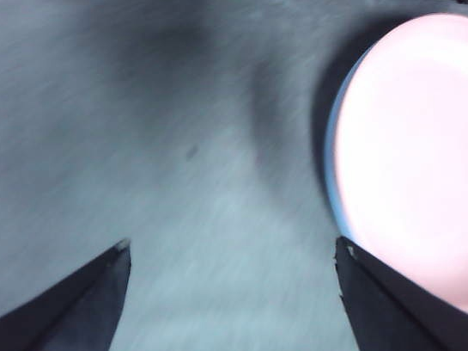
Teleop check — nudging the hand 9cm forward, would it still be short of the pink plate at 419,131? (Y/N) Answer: Y
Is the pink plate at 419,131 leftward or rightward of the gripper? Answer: right
